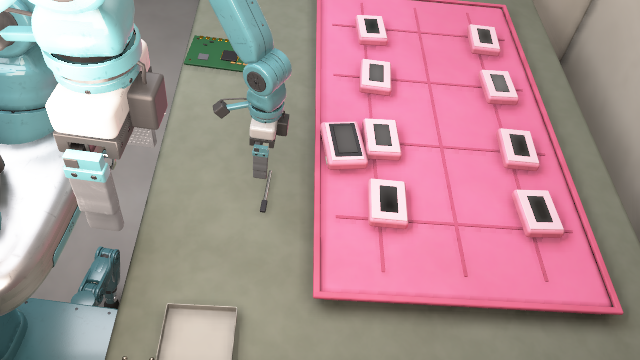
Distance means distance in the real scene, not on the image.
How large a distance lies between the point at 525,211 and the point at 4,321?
1.299m

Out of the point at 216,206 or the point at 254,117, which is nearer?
the point at 254,117

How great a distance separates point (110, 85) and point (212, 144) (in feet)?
3.403

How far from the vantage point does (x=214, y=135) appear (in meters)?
1.466

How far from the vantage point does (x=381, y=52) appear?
1717mm

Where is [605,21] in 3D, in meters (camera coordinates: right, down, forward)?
(1.140, -0.633, 2.256)

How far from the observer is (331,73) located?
162.6 centimetres

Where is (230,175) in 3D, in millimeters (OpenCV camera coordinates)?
(-219, -11, 1383)

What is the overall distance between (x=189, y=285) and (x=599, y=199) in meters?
1.044

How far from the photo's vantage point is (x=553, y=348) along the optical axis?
1.166m

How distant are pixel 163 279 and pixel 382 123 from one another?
668 millimetres

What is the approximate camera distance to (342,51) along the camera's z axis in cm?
170.1

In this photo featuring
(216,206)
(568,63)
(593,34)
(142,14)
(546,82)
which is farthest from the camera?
(142,14)

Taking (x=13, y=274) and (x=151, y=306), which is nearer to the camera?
(x=13, y=274)

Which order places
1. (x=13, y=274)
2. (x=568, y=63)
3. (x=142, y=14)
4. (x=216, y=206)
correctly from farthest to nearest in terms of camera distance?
1. (x=142, y=14)
2. (x=568, y=63)
3. (x=216, y=206)
4. (x=13, y=274)

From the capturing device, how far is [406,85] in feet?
5.332

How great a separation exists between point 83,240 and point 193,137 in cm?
84.6

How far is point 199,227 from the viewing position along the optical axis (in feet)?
4.179

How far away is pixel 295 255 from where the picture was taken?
49.25 inches

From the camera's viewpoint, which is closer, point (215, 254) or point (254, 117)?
point (254, 117)

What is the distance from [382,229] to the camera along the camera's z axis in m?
1.278

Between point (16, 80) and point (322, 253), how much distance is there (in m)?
0.667

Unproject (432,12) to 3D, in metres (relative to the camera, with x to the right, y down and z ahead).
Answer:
(0.377, -0.561, 1.893)
